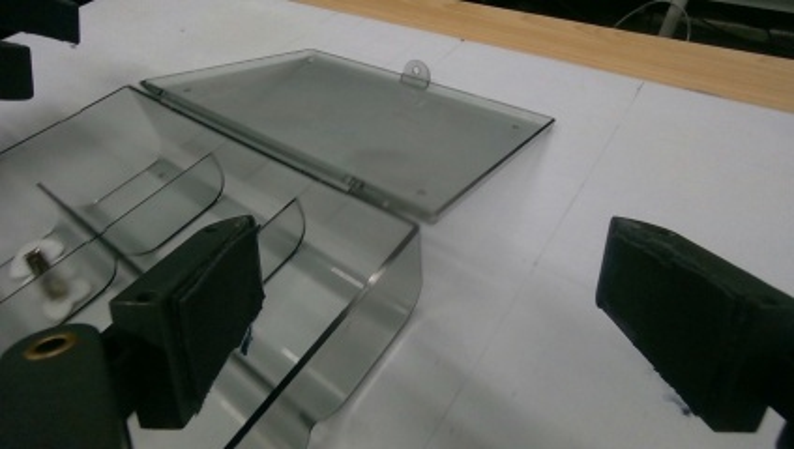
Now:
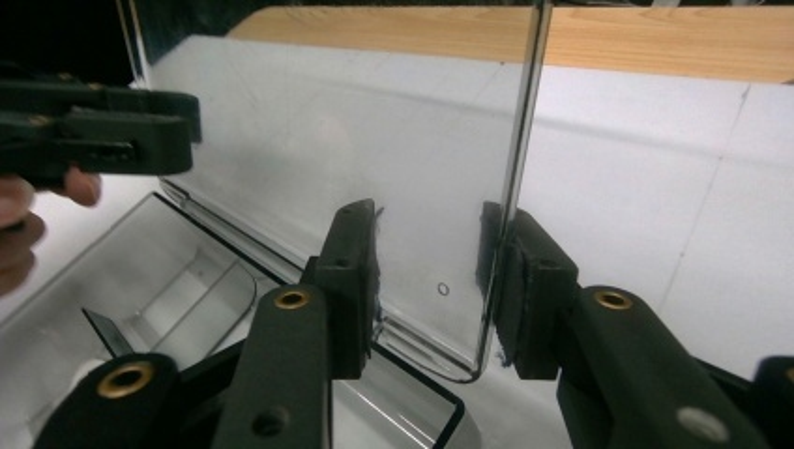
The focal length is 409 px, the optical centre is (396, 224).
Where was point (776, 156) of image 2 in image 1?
[653, 129]
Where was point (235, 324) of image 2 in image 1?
[199, 214]
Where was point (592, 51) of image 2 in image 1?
[535, 48]
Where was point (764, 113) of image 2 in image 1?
[651, 101]
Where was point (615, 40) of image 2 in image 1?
[553, 42]
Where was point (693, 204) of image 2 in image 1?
[595, 155]
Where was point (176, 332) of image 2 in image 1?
[135, 218]
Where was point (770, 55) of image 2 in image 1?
[661, 71]
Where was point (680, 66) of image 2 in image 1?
[599, 69]
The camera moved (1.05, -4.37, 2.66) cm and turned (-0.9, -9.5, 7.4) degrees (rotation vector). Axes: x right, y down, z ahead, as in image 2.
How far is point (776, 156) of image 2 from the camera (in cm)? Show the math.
Match in image 1: (653, 129)
Lens distortion: small
Without the rotation = (653, 129) rotated by (0.9, 9.5, -7.4) degrees = (743, 68)
Parallax in y = 68 - 156 = -88 px
Pixels from centre = 68 - 224 = -156 px
Depth = (focal length × move down - pixels from centre × move ahead) / parallax = (409 × (-4.37) - (-156) × 2.66) / (-88) = (-1787.33 - (-414.96)) / (-88) = -1372.37 / (-88) = 15.6 cm
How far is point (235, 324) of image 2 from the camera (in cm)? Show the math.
Match in image 1: (199, 214)
Lens distortion: small
Without the rotation = (199, 214) rotated by (0.9, 9.5, -7.4) degrees = (277, 228)
Parallax in y = 228 - 324 = -96 px
Pixels from centre = 228 - 224 = 4 px
Depth = (focal length × move down - pixels from centre × move ahead) / parallax = (409 × (-4.37) - 4 × 2.66) / (-96) = (-1787.33 - 10.64) / (-96) = -1797.97 / (-96) = 18.7 cm
